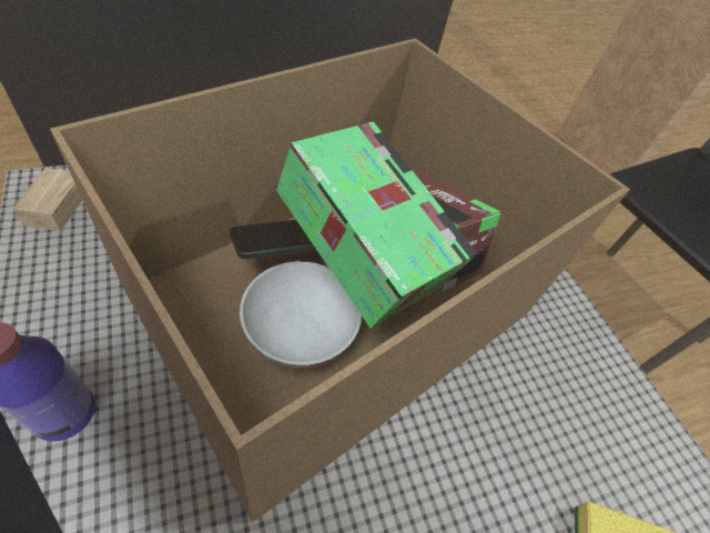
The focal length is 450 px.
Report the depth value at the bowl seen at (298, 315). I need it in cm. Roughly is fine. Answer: Approximately 53 cm.
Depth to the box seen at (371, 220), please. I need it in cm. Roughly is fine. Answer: I'd estimate 37 cm.
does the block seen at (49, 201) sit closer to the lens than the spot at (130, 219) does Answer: no
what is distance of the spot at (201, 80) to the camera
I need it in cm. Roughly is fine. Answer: 78 cm from the camera.
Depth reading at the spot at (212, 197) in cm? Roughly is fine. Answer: I'd estimate 51 cm.
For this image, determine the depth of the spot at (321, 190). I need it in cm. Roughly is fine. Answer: It's about 37 cm away.
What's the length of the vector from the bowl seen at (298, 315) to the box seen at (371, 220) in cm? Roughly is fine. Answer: Straight line: 20 cm.
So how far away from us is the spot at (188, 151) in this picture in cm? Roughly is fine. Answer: Around 45 cm.
